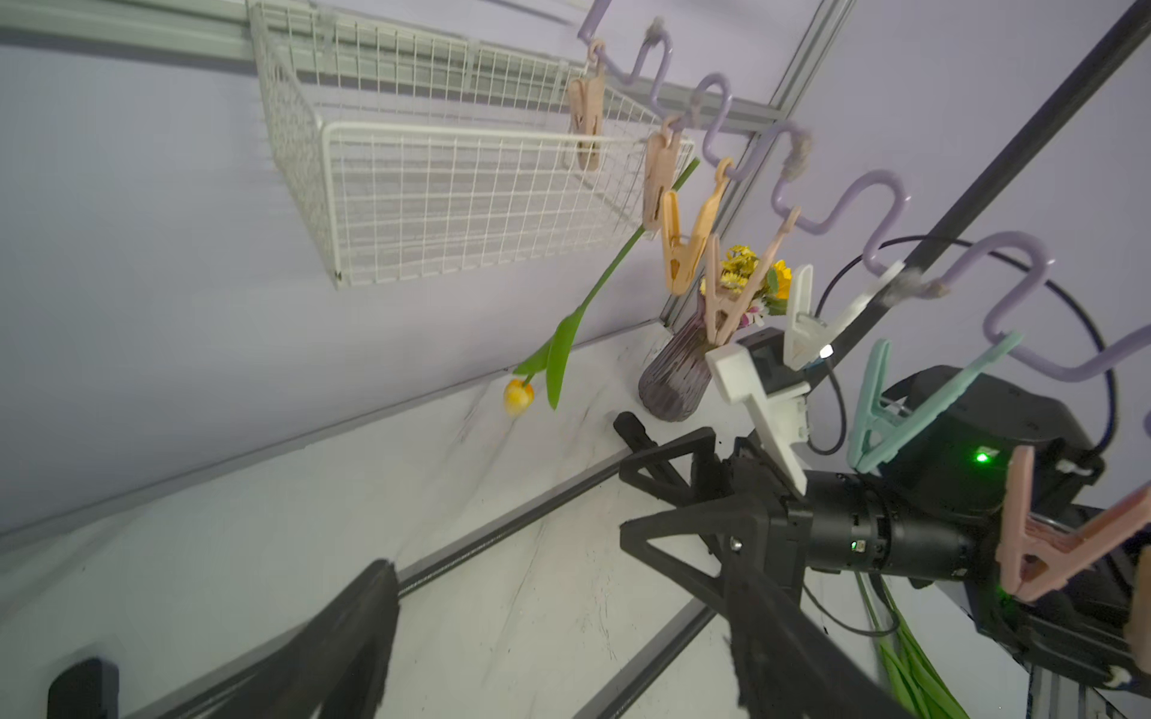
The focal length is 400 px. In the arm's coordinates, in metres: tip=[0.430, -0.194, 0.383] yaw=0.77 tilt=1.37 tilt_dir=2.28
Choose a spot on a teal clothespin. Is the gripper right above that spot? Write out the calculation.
Teal clothespin: at (877, 455)
Spot straight below the gripper: below the image
Offset right in the image ≈ 0.190 m
Offset up in the image ≈ 0.098 m
Image right, in the arm's axes = (cos(yaw), sin(yaw)) = (cos(0.77), sin(0.77)) = (0.718, 0.696)
Image up, in the arm's axes = (-sin(yaw), cos(yaw)) = (-0.696, 0.718)
Move = offset right × image right + offset up × image up = 0.190 × (0.718, 0.696) + 0.098 × (-0.696, 0.718) = (0.068, 0.203) m
Goal = tip + move = (0.430, -0.194) + (0.068, 0.203) = (0.498, 0.009) m
Distance to move = √(0.068² + 0.203²) = 0.214 m
Lined up (within 0.02 m)? 0.214 ≥ 0.02, so no
